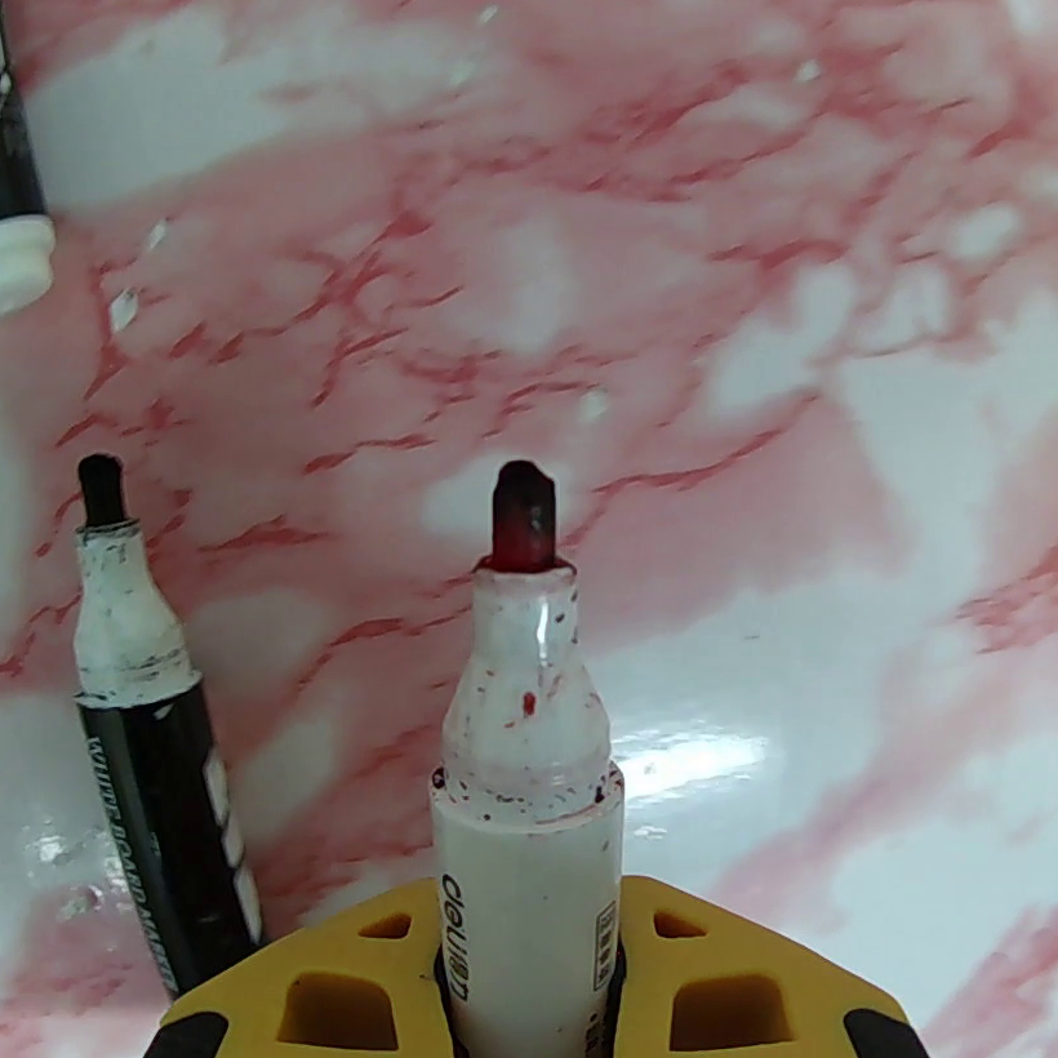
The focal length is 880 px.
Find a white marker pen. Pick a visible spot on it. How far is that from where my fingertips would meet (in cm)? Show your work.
Where the fingertips would meet: pixel (485, 885), depth ≈ 9.2 cm
White marker pen: pixel (528, 786), depth ≈ 5.9 cm
Forward = object depth - fingertip depth = 5.9 - 9.2 = -3.3 cm
Right of the fingertips ≈ 0.5 cm
Down from the fingertips ≈ -2.4 cm
Straight-line distance = √(forward² + right² + down²) = √((-3.3)² + 0.5² + (-2.4)²) = 4.1 cm
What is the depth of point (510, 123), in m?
0.102
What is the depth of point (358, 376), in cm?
10.0
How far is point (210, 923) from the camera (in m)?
0.085
